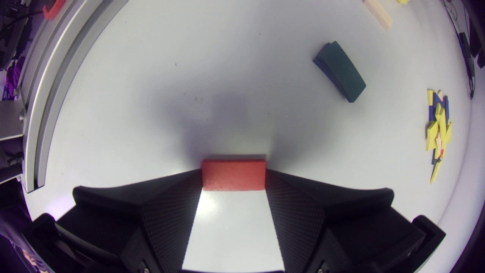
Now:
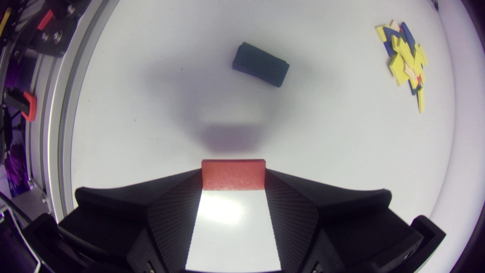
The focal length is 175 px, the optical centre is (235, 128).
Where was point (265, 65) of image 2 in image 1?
[347, 74]
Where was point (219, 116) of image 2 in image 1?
[282, 104]
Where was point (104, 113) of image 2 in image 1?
[138, 42]
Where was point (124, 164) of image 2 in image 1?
[135, 113]
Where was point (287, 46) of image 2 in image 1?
[364, 66]
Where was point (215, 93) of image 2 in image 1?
[286, 77]
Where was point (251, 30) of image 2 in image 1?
[339, 35]
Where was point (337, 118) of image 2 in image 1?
[378, 157]
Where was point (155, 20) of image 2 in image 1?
out of view
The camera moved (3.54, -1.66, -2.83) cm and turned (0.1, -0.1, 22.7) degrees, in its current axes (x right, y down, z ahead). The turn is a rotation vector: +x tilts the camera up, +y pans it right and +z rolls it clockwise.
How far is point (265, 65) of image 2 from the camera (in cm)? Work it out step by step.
Same point in image 1: (347, 74)
Lens distortion: too large to triangulate
Estimated depth ≈ 12.9 cm
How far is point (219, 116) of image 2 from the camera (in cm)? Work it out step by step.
Same point in image 1: (282, 104)
Lens distortion: small
With the camera's turn undone = (282, 104) rotated by (-0.1, 0.1, -22.7) degrees = (269, 88)
Parallax in x = 269 - 219 = 50 px
Pixels from centre = 269 - 235 = 34 px
Depth = (focal length * move right - pixels from centre * move ahead) / parallax = (175 * 3.54 - 34 * (-2.83)) / 50 = (619.5 - (-96.22)) / 50 = 715.72 / 50 = 14.3 cm
